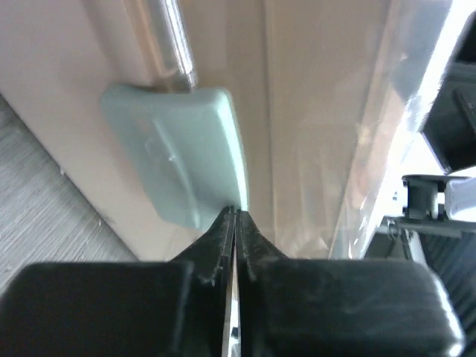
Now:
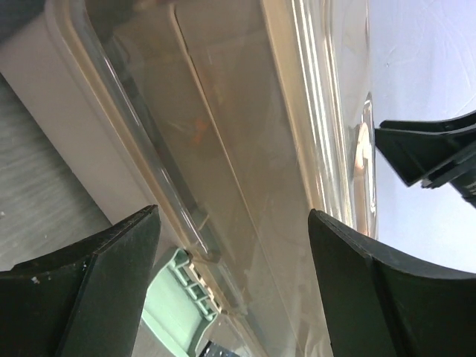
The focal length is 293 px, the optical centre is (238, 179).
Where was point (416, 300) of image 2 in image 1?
on the gripper
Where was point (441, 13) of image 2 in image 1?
out of view
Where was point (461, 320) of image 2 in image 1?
on the gripper
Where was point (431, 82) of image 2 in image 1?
out of view
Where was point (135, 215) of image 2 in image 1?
on the gripper
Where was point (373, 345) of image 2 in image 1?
on the gripper
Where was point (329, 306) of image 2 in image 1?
on the gripper
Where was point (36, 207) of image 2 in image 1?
out of view
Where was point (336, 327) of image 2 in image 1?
on the gripper
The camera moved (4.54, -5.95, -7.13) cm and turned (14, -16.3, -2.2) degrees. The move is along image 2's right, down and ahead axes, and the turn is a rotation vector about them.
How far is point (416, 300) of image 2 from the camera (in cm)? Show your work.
Same point in image 1: it moves with the camera, so can't triangulate
Estimated depth ≈ 6.0 cm
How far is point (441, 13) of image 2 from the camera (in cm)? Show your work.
Same point in image 1: out of view, so can't triangulate
Estimated depth ≈ 52.4 cm
